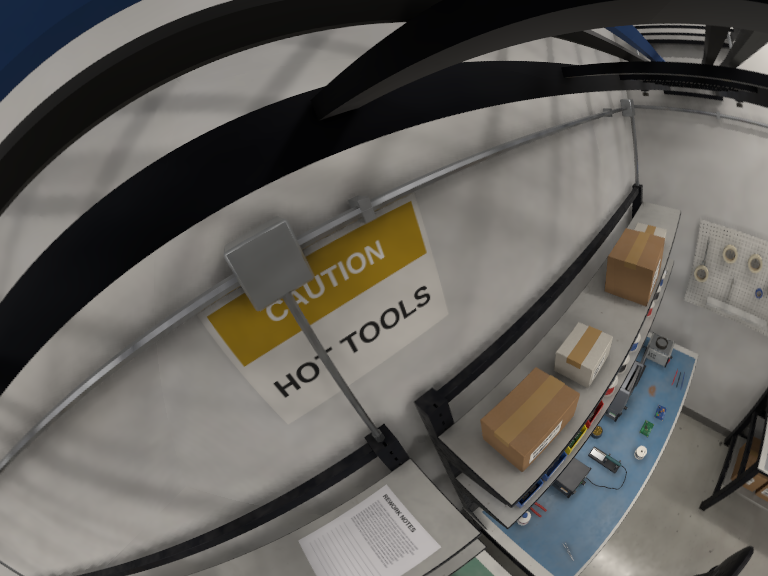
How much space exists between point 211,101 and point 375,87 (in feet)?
1.26

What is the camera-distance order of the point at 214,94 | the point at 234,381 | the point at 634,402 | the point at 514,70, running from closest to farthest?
the point at 514,70 < the point at 214,94 < the point at 234,381 < the point at 634,402

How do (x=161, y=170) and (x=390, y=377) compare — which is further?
(x=390, y=377)

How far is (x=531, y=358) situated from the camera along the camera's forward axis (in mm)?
780

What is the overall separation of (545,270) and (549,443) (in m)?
0.56

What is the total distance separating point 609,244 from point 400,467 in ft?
4.79

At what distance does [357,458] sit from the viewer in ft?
1.95

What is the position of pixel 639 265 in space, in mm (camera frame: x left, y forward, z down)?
(-824, 690, -73)

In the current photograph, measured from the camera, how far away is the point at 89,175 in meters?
0.24

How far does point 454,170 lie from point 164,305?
0.56 metres

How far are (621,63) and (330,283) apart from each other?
0.53m

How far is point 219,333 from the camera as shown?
1.393 ft

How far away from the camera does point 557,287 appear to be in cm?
83.5

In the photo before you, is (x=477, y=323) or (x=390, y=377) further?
(x=477, y=323)

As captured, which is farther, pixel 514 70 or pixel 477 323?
pixel 477 323

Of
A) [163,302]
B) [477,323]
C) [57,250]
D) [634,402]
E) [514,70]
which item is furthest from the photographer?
[634,402]

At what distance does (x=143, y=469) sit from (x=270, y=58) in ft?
2.69

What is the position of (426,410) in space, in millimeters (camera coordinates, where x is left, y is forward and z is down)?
(-100, 647, 289)

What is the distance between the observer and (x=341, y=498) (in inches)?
28.29

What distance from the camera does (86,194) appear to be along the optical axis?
25.1 centimetres

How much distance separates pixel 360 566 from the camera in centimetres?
43.6

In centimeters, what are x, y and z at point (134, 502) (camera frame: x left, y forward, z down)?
(60.4, 38.3, 51.9)

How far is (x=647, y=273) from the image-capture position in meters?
0.67
